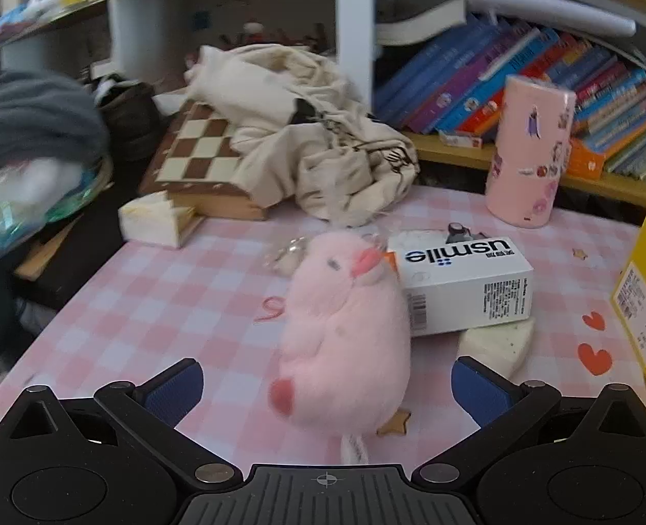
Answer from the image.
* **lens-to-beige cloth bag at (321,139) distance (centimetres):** 39.3
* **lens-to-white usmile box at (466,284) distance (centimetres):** 22.9
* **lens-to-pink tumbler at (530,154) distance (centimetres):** 35.2
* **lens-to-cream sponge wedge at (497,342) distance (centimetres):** 23.1
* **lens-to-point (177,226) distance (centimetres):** 36.5
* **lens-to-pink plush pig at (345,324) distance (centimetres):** 18.1
